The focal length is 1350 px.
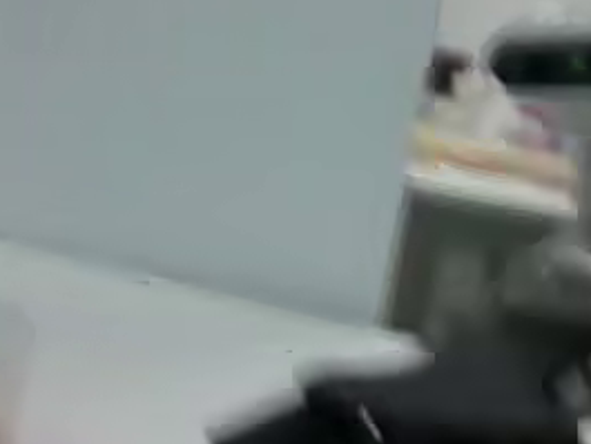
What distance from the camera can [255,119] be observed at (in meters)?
0.825

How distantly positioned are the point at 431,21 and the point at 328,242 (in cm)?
14.6

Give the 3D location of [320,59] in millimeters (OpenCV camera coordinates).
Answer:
(15, -97, 813)

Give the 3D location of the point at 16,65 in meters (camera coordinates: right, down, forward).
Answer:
(-0.175, -0.098, 0.841)

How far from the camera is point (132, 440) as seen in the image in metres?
0.585

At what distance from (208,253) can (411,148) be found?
0.140m

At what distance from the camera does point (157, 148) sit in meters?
0.837

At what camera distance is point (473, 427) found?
15.33 inches

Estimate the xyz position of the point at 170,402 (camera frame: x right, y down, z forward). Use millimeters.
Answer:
(-58, 84, 640)

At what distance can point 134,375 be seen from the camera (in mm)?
664

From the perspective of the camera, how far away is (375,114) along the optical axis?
2.672ft

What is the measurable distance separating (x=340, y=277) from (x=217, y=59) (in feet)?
0.498

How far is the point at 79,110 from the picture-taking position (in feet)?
2.757

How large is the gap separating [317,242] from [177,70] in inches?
5.32

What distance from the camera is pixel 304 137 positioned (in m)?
0.823

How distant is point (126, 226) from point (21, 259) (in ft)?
0.230

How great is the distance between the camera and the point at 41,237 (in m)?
0.857

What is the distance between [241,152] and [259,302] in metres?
0.093
